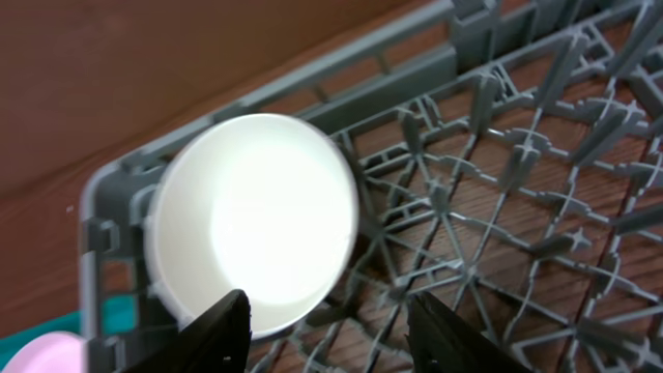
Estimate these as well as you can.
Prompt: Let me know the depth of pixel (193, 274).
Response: 19.5 cm

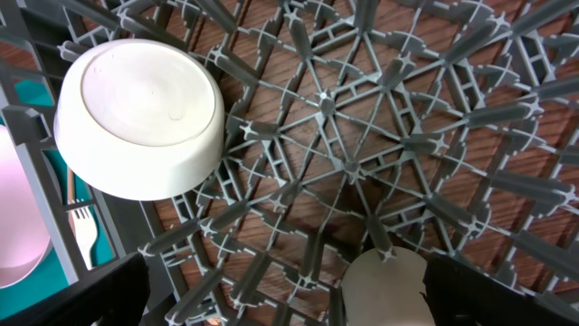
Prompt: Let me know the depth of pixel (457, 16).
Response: 23.5 cm

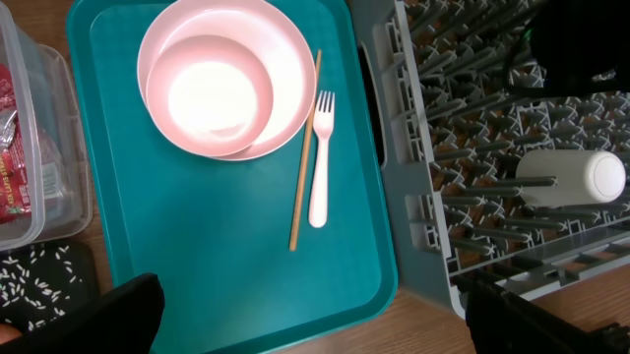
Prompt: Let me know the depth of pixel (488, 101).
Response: 40.6 cm

